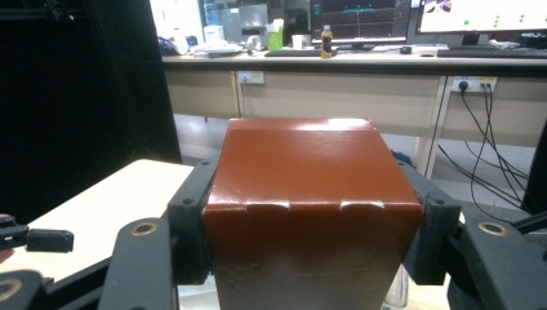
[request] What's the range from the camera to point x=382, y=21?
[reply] 1.66 meters
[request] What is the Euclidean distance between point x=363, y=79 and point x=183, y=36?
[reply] 1.31 meters
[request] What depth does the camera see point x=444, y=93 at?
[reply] 1.40 meters
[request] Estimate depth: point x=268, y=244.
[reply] 0.07 meters
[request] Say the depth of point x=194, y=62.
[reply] 1.29 meters
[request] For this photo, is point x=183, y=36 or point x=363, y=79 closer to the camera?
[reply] point x=363, y=79
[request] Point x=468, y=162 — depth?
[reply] 1.90 meters
